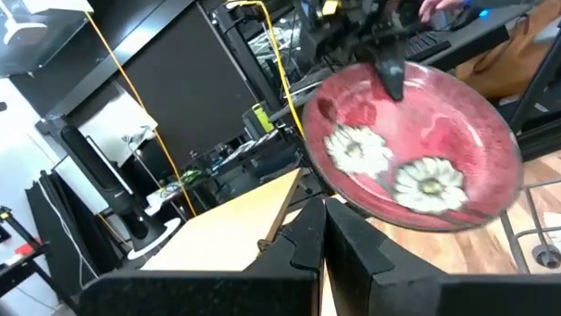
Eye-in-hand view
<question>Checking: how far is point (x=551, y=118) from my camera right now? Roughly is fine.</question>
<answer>~0.6 meters</answer>
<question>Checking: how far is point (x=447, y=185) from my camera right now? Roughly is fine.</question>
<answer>~0.3 meters</answer>
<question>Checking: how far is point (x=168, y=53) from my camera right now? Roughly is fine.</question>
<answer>~3.1 meters</answer>
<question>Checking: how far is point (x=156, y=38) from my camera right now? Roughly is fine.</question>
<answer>~3.1 meters</answer>
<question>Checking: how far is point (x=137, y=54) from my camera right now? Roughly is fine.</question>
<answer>~3.2 meters</answer>
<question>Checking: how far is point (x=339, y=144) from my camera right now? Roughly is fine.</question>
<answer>~0.3 meters</answer>
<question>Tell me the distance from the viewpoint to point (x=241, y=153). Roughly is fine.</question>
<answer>~2.3 meters</answer>
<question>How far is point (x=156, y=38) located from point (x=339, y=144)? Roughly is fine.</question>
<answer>~3.3 meters</answer>
